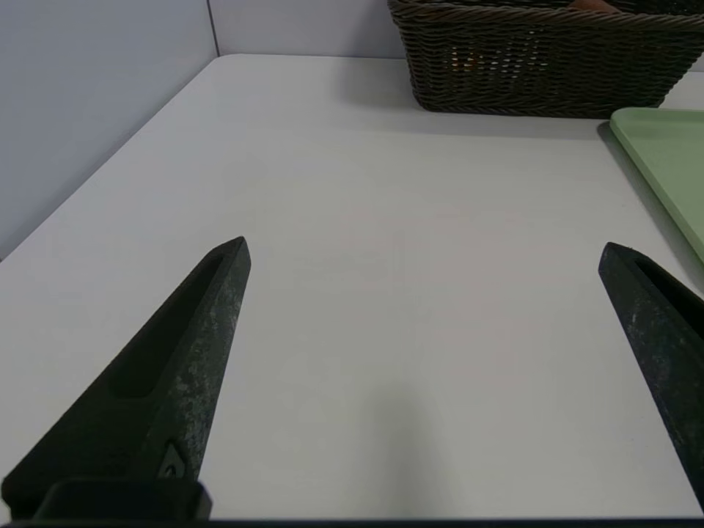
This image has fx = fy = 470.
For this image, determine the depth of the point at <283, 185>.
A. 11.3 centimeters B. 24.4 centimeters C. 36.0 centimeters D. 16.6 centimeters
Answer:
C
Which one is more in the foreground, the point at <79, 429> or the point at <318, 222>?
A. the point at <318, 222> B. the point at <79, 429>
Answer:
B
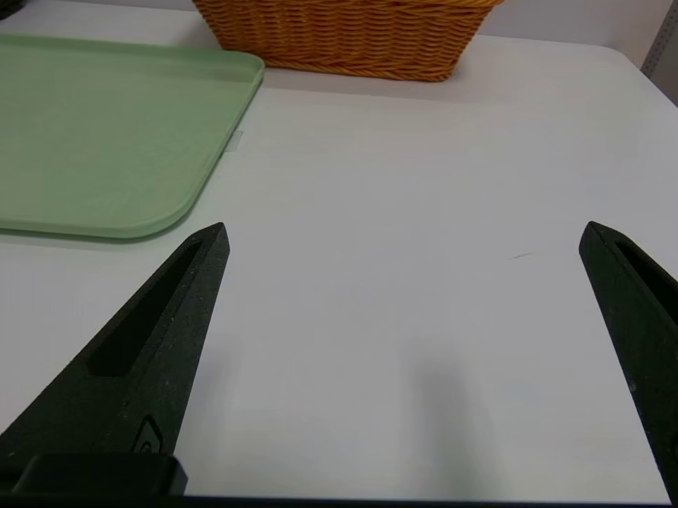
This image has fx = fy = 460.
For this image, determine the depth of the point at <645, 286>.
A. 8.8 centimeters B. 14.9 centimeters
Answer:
A
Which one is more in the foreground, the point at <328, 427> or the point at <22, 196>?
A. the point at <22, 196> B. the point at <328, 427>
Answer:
B
